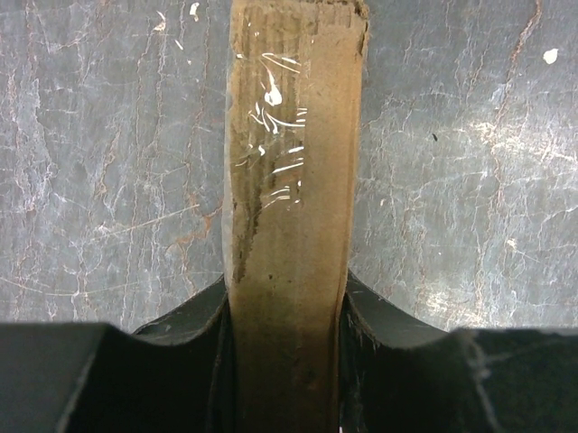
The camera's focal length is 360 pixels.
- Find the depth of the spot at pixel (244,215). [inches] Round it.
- About 3 in.
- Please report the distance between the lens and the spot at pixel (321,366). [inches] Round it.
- About 4 in.
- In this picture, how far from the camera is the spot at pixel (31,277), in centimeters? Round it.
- About 27 cm.
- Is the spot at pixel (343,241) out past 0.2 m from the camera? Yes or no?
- No.
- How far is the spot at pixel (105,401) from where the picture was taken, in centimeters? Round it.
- About 4 cm.
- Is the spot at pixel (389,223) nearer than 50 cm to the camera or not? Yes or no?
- Yes.
